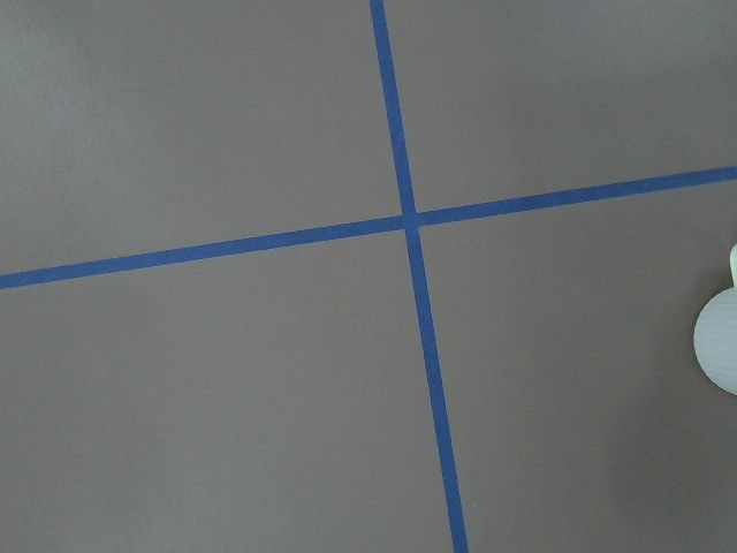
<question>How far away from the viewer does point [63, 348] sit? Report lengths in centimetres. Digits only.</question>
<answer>38.1</answer>
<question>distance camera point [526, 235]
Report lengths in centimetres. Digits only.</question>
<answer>37.9</answer>
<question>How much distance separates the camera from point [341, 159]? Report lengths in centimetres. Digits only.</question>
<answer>38.4</answer>
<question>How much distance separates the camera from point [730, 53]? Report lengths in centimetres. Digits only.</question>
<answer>38.2</answer>
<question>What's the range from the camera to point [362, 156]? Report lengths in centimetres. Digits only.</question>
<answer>38.4</answer>
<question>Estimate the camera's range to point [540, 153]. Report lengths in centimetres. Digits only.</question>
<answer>38.2</answer>
